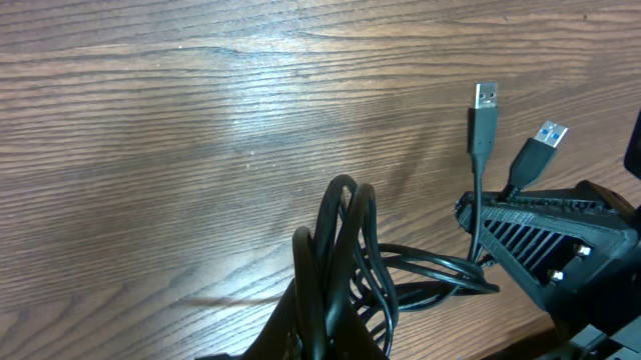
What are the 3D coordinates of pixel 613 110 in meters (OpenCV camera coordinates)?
(0.335, -0.080, 0.370)

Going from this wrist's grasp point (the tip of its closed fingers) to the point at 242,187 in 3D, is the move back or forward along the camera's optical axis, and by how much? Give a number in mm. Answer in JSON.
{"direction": "forward", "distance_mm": 159}

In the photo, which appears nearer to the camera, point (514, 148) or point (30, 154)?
point (30, 154)

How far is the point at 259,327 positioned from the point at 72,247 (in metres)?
0.16

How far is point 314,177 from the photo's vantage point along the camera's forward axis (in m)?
0.27

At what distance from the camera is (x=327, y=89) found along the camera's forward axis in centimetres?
26.0

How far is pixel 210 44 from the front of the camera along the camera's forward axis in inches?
8.98

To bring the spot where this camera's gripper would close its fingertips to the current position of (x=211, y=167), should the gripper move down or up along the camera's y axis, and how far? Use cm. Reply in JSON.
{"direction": "up", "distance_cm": 4.3}

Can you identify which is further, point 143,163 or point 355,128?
point 355,128

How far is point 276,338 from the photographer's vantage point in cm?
6.1

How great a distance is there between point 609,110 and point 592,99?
1.31 inches

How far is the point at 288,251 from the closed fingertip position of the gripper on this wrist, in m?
0.19

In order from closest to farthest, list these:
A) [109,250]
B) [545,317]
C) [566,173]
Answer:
1. [109,250]
2. [566,173]
3. [545,317]

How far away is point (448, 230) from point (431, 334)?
117 mm

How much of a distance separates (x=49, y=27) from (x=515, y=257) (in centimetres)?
31.6

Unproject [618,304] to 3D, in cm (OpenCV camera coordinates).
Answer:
(15.7, 6.6, 17.1)

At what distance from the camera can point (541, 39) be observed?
0.32 m

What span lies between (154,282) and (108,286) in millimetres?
31

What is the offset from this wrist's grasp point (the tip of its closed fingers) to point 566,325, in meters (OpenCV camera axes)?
(0.140, 0.049, 0.088)

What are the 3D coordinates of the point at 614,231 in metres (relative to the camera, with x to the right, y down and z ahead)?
(0.151, 0.026, 0.166)

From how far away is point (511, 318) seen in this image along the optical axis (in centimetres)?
38.2

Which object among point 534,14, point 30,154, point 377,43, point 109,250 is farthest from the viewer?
point 534,14

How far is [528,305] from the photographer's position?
1.269 feet

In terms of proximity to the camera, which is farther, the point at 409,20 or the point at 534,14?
the point at 534,14

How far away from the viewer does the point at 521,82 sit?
32.0 centimetres

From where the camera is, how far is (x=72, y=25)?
20.2 cm

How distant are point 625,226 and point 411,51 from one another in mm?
191
